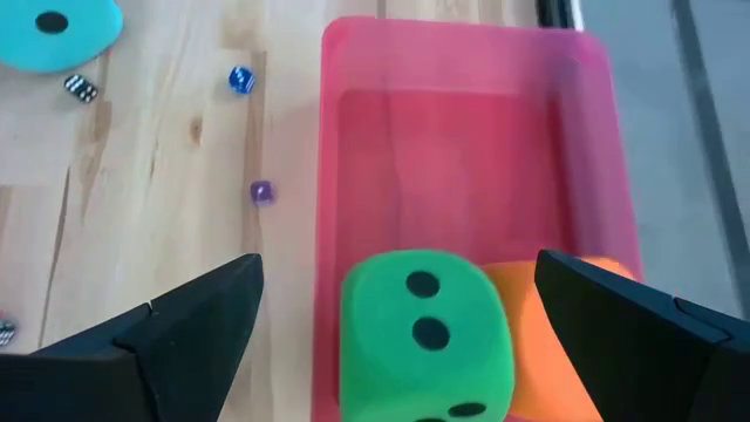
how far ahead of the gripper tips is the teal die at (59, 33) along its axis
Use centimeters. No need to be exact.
About 18 centimetres, forward only.

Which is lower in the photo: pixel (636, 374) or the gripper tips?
Pixel (636, 374) is lower in the photo.

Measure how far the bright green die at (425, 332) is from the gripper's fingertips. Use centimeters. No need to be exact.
approx 8 centimetres

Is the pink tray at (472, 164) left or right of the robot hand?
It's right for the pink tray.

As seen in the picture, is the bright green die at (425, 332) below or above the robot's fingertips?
In the picture, the bright green die at (425, 332) is below the robot's fingertips.

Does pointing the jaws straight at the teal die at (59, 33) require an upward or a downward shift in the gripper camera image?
Up, as the camera sees it.

